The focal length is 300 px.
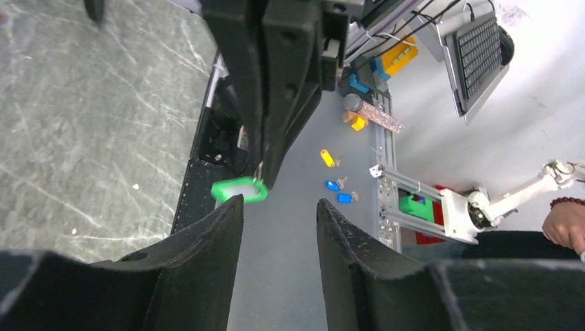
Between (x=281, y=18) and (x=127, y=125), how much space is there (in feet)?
1.61

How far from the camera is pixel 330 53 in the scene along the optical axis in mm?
171

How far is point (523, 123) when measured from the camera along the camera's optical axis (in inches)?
51.70

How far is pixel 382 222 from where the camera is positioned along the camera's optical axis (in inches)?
31.04

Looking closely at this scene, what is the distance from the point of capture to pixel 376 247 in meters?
0.09

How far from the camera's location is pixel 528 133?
1.37m

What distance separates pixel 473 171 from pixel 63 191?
6.405ft

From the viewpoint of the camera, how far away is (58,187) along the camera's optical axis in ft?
1.44

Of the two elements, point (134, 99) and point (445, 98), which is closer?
point (134, 99)

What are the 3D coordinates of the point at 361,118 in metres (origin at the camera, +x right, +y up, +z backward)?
(0.198, 0.140, -0.849)

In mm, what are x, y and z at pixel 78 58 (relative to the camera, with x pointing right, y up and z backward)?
(-371, 189, -513)

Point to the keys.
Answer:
(239, 189)

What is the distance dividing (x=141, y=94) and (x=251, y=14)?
0.50m

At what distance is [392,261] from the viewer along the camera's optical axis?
0.07 meters

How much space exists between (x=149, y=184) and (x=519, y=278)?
550 millimetres

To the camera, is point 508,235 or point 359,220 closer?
point 359,220

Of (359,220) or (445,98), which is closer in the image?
(359,220)

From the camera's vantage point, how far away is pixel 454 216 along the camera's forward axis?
90.1 centimetres
